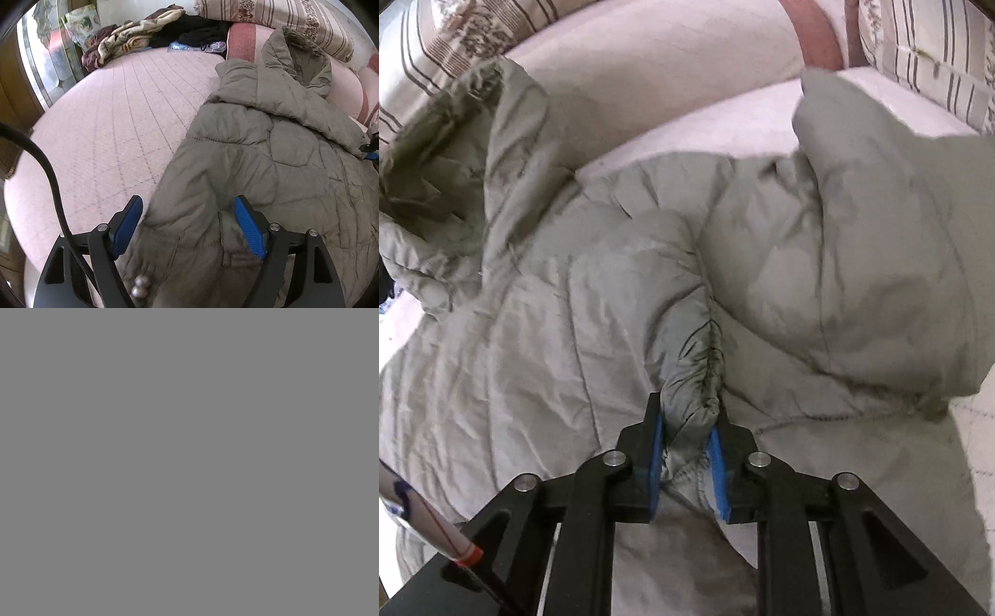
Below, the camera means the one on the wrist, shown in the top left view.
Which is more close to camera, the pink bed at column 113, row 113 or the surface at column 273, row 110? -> the surface at column 273, row 110
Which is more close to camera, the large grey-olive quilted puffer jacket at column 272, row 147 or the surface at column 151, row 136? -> the large grey-olive quilted puffer jacket at column 272, row 147
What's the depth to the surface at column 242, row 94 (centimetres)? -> 19.5 centimetres
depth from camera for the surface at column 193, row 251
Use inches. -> 3.5 inches
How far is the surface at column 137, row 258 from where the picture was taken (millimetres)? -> 87 millimetres
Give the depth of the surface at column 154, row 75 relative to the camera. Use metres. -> 0.343 metres
